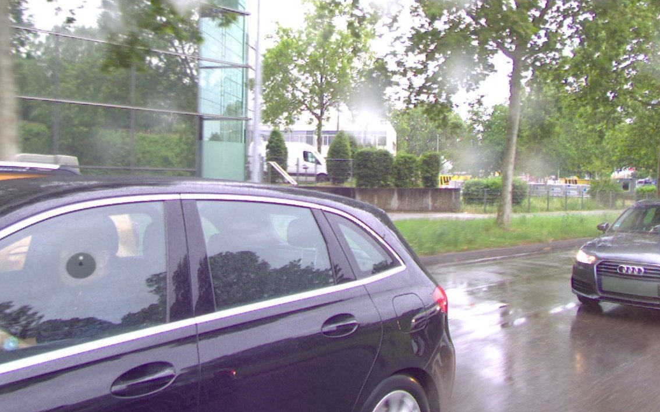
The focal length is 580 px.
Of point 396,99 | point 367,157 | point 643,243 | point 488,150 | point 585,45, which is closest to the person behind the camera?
point 643,243

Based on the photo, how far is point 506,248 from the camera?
14.2 meters

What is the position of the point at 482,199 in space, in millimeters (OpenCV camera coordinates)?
(8944, -412, 35366)

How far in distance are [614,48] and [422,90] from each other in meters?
9.11

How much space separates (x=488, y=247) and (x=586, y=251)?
585 centimetres

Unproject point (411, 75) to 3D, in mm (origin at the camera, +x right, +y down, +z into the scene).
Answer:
(2625, -4173, 19315)

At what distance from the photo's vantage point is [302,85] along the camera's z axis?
44923 millimetres

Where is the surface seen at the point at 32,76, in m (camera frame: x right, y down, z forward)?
(-8.88, -3.73, 16.38)

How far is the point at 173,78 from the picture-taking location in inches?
1157

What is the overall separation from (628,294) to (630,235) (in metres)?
0.67

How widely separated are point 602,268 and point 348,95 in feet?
120

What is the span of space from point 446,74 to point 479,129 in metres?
31.9

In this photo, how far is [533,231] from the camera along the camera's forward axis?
18.2 metres

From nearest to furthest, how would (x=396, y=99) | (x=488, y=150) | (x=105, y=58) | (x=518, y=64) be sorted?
(x=105, y=58)
(x=518, y=64)
(x=396, y=99)
(x=488, y=150)

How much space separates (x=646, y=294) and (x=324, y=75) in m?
35.4

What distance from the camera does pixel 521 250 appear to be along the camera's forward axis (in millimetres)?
14636

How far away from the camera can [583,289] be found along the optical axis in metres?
7.77

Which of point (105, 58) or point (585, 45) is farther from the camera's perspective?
point (585, 45)

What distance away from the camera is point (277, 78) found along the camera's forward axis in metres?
42.8

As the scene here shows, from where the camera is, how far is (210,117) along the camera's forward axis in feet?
72.7

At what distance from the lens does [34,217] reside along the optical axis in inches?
69.1

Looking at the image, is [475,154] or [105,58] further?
[475,154]
